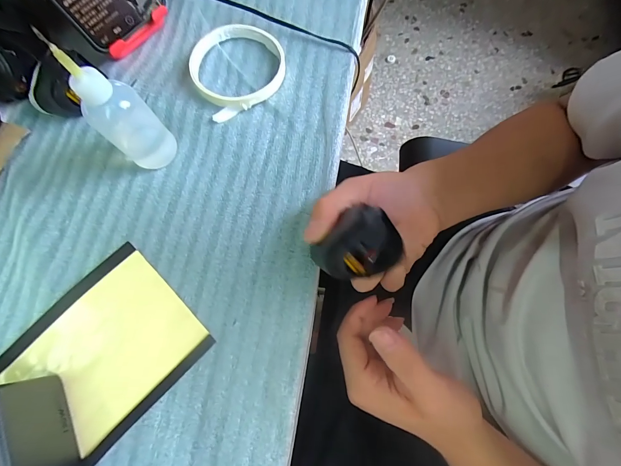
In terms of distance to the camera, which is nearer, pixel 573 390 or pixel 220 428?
pixel 220 428

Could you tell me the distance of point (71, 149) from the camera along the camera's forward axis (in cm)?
27.2

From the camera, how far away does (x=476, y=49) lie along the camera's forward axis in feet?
3.870

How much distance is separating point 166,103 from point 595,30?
1.659 m

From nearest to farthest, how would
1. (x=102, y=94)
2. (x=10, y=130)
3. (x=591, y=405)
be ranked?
(x=102, y=94)
(x=591, y=405)
(x=10, y=130)

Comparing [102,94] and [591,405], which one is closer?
[102,94]

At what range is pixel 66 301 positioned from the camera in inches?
9.16

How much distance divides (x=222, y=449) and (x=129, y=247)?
0.161 m

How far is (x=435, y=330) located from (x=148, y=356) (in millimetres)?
283

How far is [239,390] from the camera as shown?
0.691ft

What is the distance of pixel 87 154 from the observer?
0.269 meters

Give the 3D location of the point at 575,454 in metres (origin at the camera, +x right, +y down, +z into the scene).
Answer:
(0.195, 0.163, 0.226)

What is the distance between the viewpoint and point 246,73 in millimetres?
280

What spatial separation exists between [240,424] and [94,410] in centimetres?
10.3

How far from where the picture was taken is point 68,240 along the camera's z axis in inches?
9.80

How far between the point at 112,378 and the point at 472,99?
1.311m

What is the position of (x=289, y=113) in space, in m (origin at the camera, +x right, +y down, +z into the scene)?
(-0.019, -0.105, 0.269)

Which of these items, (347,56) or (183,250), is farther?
(347,56)

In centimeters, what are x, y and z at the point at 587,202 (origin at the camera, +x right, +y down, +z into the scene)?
(21.7, -2.4, 24.1)

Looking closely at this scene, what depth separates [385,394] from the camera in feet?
0.694

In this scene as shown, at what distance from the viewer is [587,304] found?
22.4 cm

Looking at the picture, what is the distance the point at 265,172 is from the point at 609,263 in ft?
0.846

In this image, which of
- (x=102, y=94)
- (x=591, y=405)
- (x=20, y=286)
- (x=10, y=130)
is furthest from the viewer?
(x=10, y=130)
